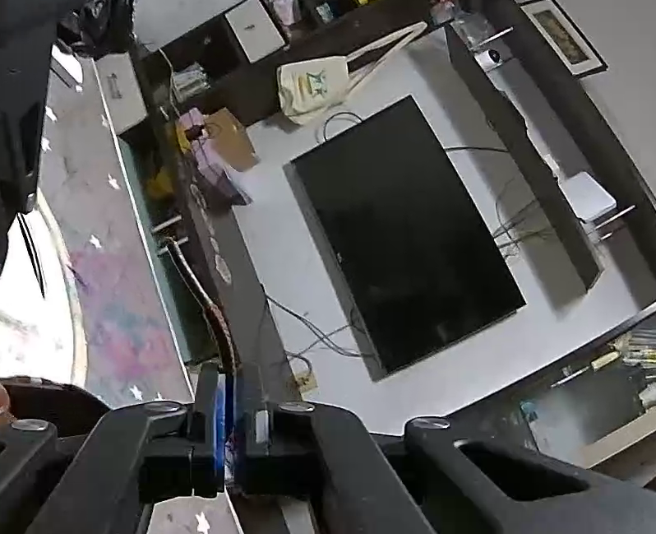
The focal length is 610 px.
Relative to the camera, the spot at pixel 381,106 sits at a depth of 105.9 in.
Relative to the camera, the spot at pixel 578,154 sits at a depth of 93.9 in.
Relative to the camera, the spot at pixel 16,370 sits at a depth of 14.5 in.
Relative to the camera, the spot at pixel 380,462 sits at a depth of 3.4 in.
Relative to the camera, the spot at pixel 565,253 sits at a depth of 92.4 in.
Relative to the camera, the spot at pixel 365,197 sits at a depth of 101.8 in.
